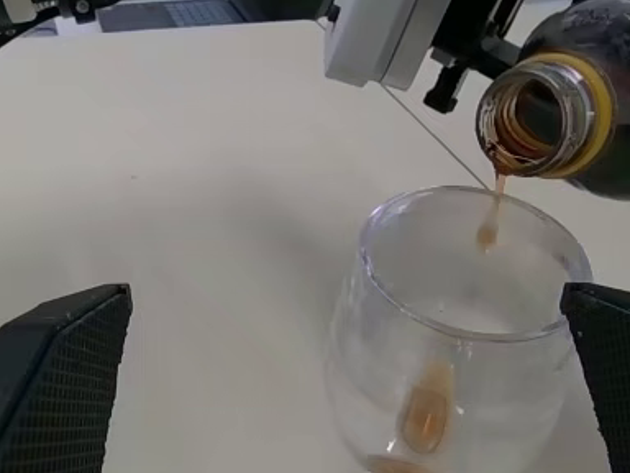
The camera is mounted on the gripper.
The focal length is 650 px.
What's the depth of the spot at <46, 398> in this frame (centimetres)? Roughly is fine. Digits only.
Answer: 7
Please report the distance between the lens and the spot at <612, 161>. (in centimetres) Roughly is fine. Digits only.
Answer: 17
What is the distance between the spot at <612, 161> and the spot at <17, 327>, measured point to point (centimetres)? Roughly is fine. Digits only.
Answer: 15
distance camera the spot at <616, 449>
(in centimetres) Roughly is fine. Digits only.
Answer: 9
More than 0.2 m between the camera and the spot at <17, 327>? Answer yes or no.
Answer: no
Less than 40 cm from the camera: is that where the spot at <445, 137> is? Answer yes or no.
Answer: no
